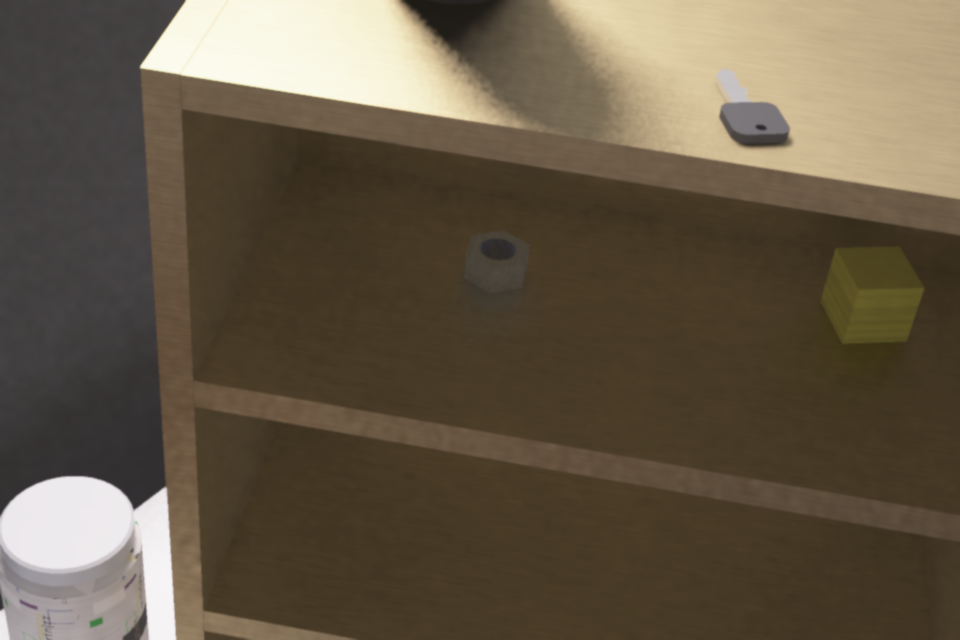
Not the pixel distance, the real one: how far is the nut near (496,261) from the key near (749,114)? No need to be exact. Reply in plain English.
Just about 17 centimetres.
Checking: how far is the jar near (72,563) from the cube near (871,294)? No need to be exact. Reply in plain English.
The distance is about 49 centimetres.
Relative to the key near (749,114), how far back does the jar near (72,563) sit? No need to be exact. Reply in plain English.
Around 36 centimetres deeper.
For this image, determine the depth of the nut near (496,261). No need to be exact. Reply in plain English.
That's 66 centimetres.
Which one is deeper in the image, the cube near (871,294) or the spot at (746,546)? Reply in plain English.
The spot at (746,546), by depth.
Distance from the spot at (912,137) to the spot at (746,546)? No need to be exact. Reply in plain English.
Looks like 29 centimetres.
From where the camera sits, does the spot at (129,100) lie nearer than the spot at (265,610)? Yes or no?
no
